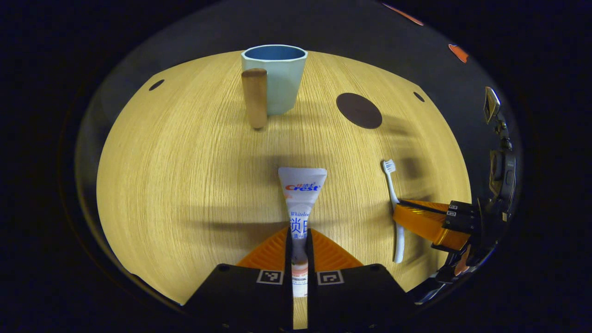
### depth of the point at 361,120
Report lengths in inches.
8.6 in.

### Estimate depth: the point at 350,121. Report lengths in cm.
21.4 cm.

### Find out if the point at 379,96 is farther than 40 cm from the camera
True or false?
False.

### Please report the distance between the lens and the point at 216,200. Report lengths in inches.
6.0 in.

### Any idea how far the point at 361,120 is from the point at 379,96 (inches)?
4.8 in.

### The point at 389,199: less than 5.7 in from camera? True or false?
False.

